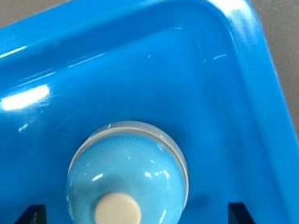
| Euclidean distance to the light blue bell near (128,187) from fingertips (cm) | 3.9 |
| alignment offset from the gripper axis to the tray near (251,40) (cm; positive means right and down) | +5.0, -8.7 |
